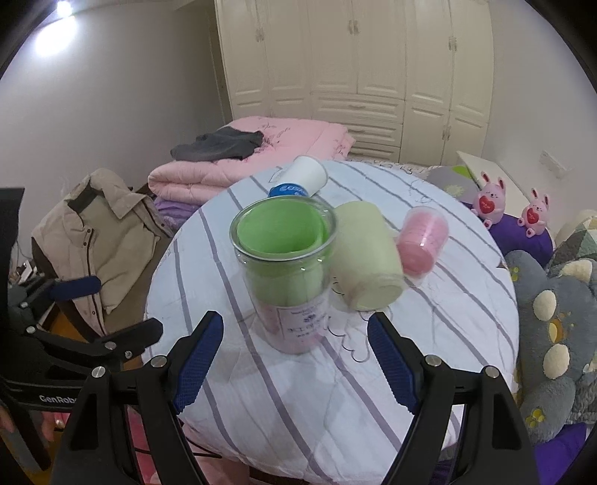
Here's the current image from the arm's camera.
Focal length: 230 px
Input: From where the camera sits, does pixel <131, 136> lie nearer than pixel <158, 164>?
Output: Yes
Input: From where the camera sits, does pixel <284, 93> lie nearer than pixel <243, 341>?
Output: No
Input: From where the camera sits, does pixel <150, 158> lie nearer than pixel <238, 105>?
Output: No
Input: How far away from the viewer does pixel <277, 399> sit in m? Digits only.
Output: 0.17
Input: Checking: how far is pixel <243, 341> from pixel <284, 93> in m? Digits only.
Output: 2.06
